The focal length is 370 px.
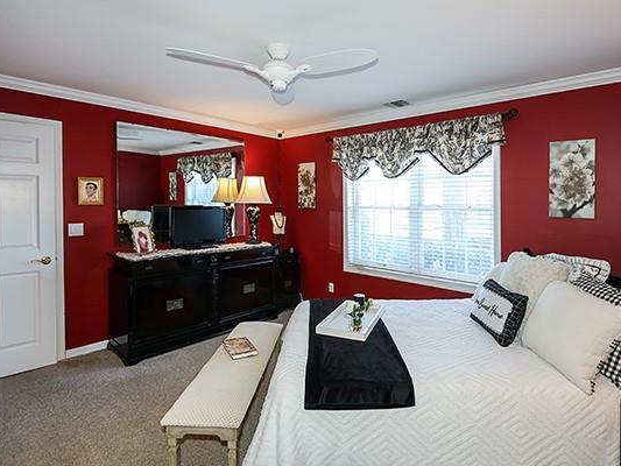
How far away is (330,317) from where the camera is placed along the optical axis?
7.75ft

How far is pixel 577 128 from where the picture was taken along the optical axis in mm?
2936

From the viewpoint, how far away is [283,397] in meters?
1.60

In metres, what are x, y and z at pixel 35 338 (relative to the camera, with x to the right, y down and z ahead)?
(-2.40, 0.92, 3.29)

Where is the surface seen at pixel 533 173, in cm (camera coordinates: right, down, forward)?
(193, -52, 316)

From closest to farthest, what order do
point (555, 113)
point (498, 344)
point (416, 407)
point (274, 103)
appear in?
point (416, 407) → point (498, 344) → point (555, 113) → point (274, 103)

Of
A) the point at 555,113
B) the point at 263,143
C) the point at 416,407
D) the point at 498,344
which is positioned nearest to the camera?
the point at 416,407

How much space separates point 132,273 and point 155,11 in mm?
2177

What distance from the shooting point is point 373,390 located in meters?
1.57

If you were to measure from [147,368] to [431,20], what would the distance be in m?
3.39

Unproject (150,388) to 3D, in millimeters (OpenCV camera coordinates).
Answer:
(-1238, 1209, 2902)

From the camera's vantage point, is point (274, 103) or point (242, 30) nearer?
point (242, 30)

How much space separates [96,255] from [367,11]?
10.6 ft

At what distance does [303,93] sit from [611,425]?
3148mm

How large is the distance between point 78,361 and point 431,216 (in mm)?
3656

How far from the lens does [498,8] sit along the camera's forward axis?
194 centimetres

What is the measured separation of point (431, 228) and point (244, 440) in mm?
2651

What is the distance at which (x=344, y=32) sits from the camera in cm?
221

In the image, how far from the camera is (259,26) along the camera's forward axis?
2144mm

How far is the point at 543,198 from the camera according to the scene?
10.2ft

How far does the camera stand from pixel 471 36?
227 centimetres

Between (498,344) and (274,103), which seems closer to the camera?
(498,344)

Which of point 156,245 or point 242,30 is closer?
point 242,30
